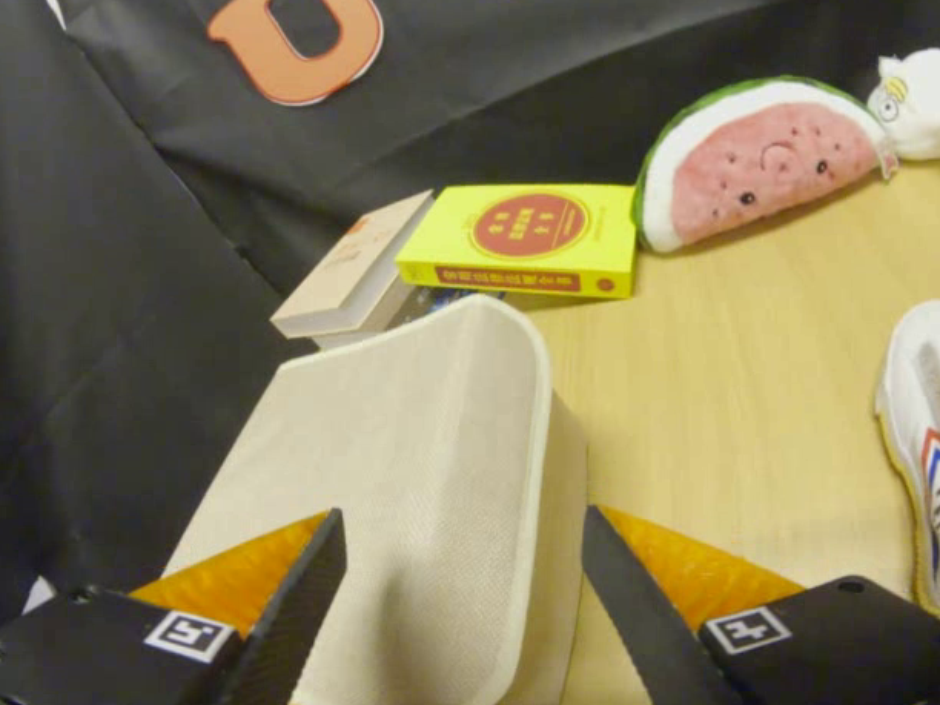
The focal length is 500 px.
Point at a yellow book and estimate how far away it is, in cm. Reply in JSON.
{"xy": [530, 238], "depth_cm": 52.0}
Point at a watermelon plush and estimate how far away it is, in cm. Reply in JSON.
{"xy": [761, 157], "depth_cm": 39.6}
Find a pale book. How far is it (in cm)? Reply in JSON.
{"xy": [357, 271], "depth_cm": 59.6}
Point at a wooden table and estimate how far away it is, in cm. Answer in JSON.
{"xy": [753, 378], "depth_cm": 32.6}
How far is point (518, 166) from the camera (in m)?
0.75
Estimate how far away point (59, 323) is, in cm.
67.8
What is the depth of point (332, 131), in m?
0.78
